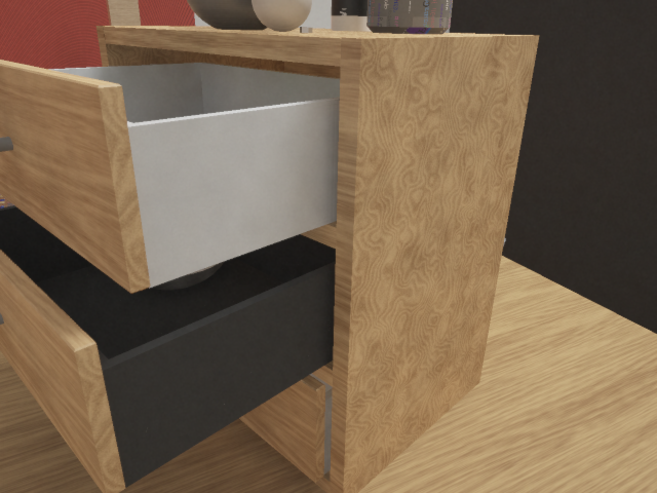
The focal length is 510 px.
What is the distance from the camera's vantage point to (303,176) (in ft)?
1.194

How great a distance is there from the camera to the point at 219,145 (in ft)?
1.002

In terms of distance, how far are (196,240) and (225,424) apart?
15.4cm

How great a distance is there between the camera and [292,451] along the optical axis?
51.3 cm

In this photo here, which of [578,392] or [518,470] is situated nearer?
[518,470]

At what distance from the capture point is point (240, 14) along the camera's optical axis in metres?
0.488

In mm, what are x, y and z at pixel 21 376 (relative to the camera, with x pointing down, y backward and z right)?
(108, -422, -255)

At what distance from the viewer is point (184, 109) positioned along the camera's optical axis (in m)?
0.646

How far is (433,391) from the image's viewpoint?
573mm

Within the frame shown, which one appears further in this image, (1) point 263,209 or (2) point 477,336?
(2) point 477,336

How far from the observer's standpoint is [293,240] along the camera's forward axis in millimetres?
553

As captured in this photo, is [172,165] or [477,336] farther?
[477,336]

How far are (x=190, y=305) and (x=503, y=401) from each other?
0.402m

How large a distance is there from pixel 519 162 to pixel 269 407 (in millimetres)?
1062

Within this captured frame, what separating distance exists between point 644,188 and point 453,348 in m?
0.749

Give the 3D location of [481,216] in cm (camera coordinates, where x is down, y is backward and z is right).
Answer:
(-3.1, -52.8, 15.9)

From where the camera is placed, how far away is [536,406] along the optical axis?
2.075 ft
